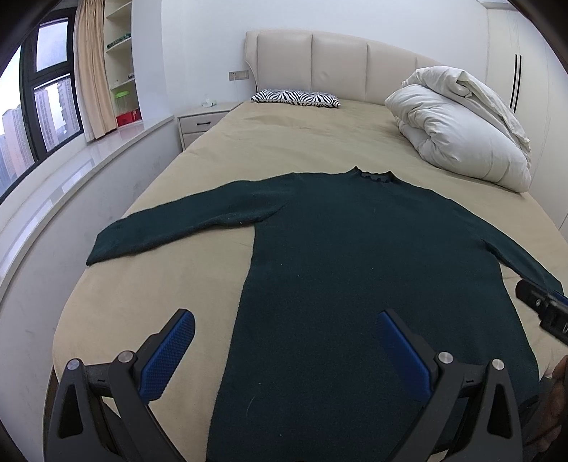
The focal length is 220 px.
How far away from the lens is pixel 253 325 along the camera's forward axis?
0.224 metres

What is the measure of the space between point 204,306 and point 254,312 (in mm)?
63

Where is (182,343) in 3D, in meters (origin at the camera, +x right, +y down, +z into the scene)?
(-0.051, 0.055, 0.092)

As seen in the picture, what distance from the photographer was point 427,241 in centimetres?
33.0

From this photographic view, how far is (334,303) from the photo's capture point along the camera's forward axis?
0.810ft

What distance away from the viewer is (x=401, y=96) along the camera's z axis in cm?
71.3

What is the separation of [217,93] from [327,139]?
62.05 inches

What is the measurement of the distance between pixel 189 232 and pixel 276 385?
26.2 cm

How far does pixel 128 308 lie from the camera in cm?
23.1

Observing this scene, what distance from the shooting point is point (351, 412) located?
15.0cm

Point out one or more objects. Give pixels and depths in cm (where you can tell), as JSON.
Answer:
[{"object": "dark green sweater", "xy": [356, 255], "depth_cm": 30.3}, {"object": "beige bed", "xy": [284, 140], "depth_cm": 67.9}, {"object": "headboard", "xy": [320, 64], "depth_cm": 135.8}, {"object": "window ledge", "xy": [68, 183]}, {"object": "nightstand", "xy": [201, 122], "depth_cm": 158.3}]

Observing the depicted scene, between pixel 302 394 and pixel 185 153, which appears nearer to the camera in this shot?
pixel 302 394

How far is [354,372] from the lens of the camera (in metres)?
0.183

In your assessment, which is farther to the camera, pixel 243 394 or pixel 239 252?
pixel 239 252

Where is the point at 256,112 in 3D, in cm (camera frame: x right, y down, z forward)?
(-14.1, -62.1, 104.0)

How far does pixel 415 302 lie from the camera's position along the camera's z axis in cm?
24.4

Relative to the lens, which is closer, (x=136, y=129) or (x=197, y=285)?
(x=197, y=285)

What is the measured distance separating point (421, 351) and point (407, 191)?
1.552 feet
